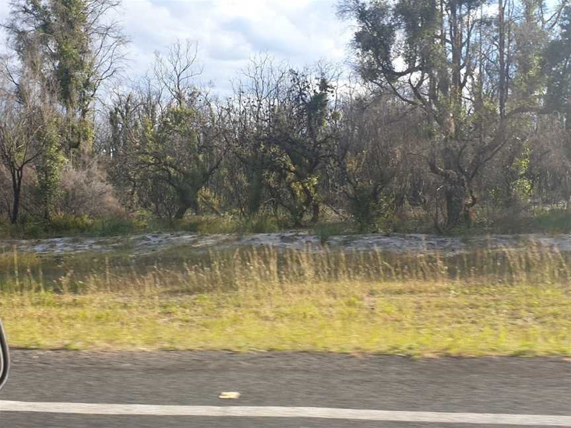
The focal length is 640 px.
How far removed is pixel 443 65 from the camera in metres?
24.0

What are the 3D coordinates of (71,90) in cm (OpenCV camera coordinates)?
(-1176, -678, 3528)

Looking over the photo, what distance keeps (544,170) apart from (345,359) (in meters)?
26.5

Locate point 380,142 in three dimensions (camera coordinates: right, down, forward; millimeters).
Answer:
(3931, -2973, 26578)

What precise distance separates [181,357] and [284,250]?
16.2 meters

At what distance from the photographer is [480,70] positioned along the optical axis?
82.8ft

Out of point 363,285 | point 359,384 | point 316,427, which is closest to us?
point 316,427

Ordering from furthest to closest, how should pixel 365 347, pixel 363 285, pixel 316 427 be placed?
pixel 363 285 > pixel 365 347 > pixel 316 427

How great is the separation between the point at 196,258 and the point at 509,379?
1714 cm

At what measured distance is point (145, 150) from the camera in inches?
1213

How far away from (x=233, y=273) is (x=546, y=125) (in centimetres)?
1863

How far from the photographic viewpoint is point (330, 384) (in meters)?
5.52

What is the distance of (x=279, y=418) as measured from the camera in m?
4.73

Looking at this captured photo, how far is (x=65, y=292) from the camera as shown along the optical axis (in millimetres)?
14281

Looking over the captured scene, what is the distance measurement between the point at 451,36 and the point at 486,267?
37.1 feet

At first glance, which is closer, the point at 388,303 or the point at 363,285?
the point at 388,303

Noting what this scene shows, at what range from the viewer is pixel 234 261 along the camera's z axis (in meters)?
17.5

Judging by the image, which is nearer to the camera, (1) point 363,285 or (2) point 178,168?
(1) point 363,285

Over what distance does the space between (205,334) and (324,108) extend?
22.7 m

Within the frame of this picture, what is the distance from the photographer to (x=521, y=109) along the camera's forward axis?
2406 centimetres

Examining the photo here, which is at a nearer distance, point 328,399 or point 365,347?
point 328,399

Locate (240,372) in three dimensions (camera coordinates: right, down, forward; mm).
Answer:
(-417, 1457, 5902)

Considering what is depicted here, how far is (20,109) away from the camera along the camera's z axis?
30188 millimetres
